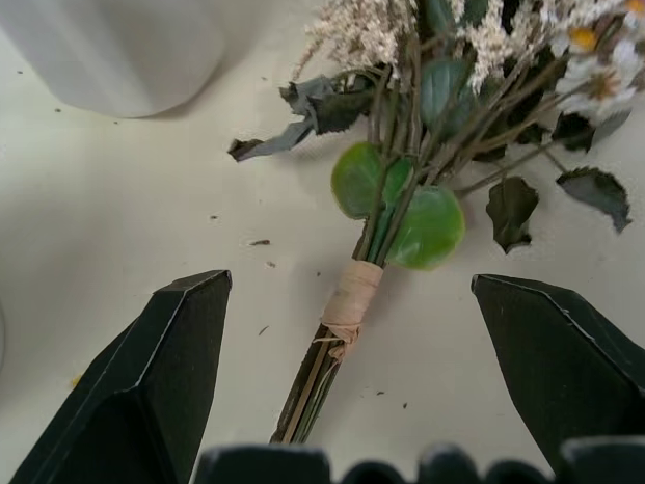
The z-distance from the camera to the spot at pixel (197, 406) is 3.0 inches.
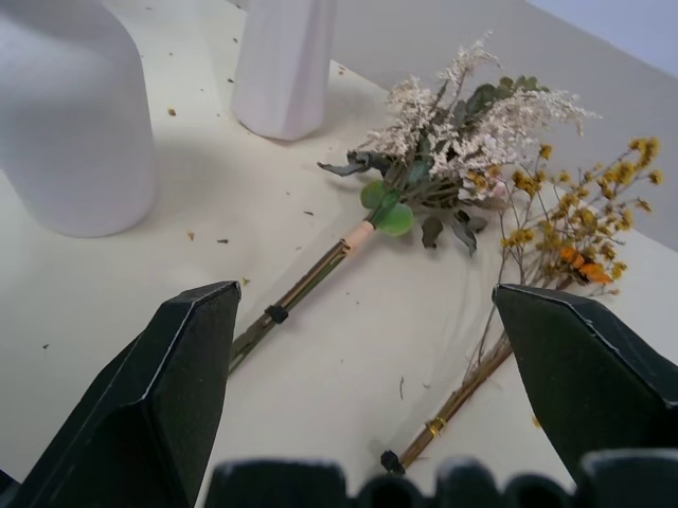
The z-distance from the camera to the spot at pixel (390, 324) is 11.0 inches.
